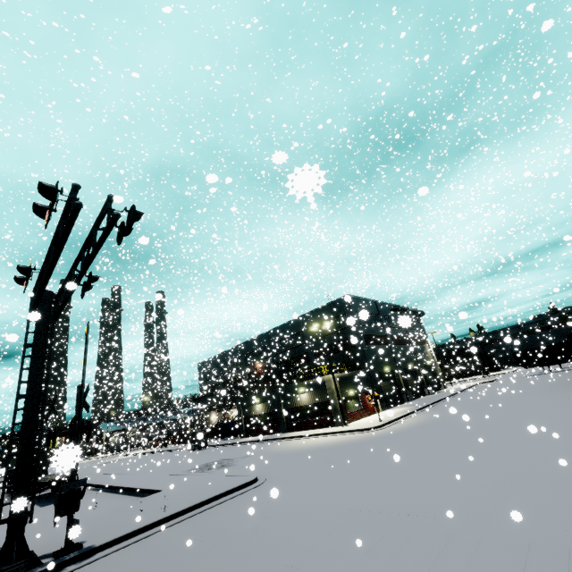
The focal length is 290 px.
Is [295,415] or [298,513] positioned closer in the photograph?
[298,513]

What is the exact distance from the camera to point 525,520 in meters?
6.15

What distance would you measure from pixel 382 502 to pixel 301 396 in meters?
24.2

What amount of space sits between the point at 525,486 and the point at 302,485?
782cm

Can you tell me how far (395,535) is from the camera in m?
6.64

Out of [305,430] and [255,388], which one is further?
[255,388]

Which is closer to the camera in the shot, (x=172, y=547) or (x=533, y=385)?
(x=172, y=547)

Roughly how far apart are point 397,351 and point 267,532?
3891 centimetres

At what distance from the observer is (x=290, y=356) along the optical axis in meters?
44.9

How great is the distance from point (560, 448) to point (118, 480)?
93.6ft

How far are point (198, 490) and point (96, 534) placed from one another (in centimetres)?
452

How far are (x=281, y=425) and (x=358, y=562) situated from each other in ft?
96.5

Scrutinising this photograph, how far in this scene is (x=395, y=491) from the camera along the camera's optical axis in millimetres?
9320

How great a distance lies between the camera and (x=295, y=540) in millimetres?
7449

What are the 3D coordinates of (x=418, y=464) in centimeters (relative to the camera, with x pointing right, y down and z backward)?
(539, 724, -1162)

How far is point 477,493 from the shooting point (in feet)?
25.8

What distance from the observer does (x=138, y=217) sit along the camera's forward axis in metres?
7.89

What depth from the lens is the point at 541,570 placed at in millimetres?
4652

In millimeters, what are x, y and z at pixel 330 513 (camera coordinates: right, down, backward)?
(1340, 6891, -8664)

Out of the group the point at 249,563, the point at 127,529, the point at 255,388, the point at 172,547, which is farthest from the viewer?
the point at 255,388

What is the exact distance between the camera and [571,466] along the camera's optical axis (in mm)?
8320

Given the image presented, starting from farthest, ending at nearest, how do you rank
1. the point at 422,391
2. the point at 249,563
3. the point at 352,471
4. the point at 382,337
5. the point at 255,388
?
the point at 255,388, the point at 422,391, the point at 382,337, the point at 352,471, the point at 249,563

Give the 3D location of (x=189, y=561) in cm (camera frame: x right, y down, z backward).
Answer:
(-255, 725, -752)
